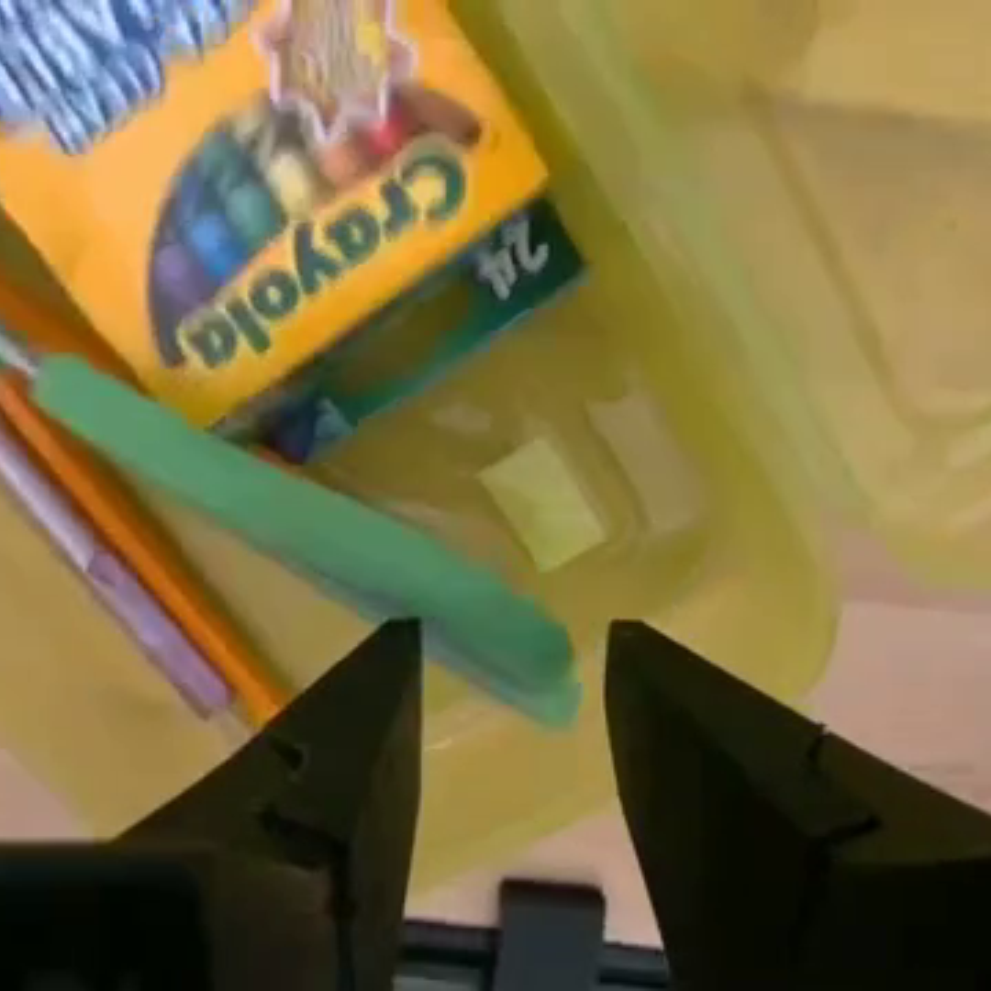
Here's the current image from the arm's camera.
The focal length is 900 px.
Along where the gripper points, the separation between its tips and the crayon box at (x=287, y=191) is 41 mm.
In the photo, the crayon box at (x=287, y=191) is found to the left of the gripper.
